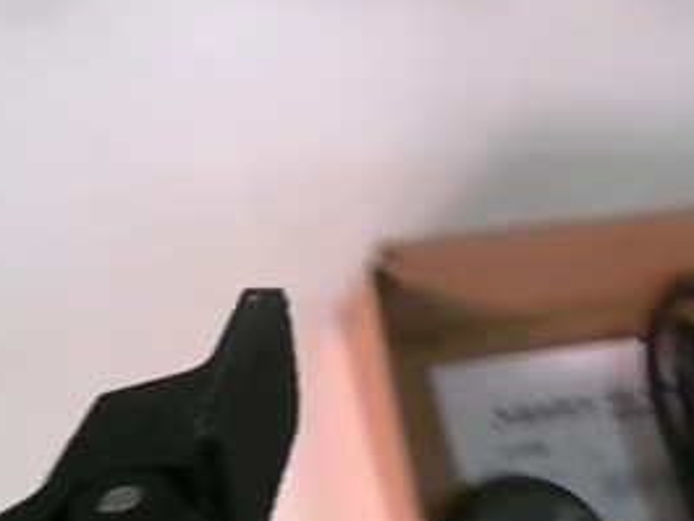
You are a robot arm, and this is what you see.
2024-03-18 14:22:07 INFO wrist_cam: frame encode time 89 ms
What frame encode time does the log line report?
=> 89 ms
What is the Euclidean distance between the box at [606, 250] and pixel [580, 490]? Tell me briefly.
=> The straight-line distance between the box at [606, 250] and pixel [580, 490] is 8.0 cm.
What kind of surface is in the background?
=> It is a plain, pale surface that looks white with a slight pink tint.
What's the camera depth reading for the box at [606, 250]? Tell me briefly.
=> The box at [606, 250] is at a depth of 36.8 cm.
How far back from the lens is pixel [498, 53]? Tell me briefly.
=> Looking through the camera, pixel [498, 53] is about 45.8 cm away.
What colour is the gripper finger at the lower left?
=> Black
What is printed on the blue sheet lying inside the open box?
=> The sheet in the box is whitish rather than blue, and its dark printing is too blurry to read.
